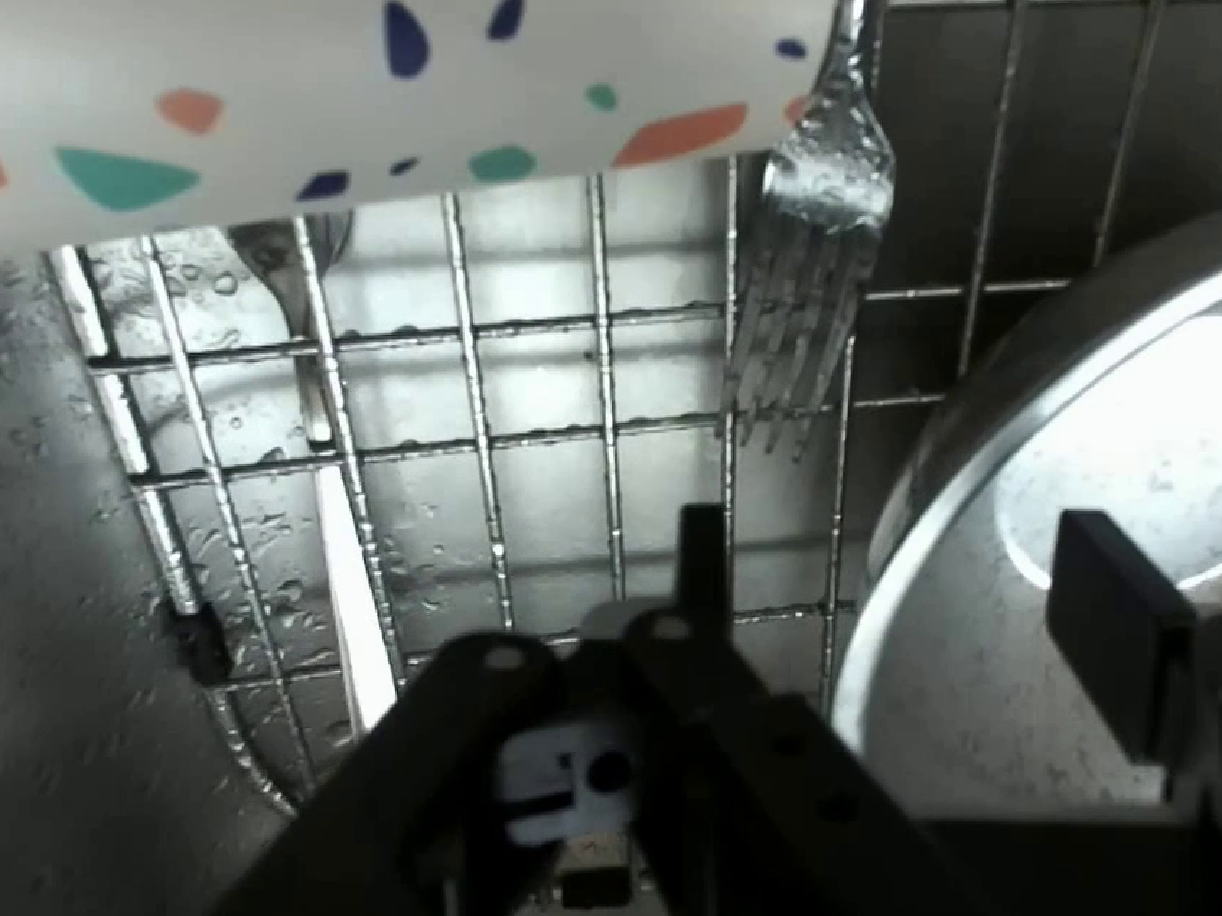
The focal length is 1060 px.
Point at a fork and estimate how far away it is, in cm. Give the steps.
Location: (831, 170)
Endpoints: (763, 172), (893, 201)
Span in the image = √((893 − 763)² + (201 − 172)²) = 133 px
Real span ≈ 2.6 cm
Distance = focal length × real span ÷ span in the image = 1060 × 2.6 ÷ 133 = 20.7 cm
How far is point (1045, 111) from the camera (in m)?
0.22
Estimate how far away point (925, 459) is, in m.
0.18
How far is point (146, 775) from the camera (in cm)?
24.5
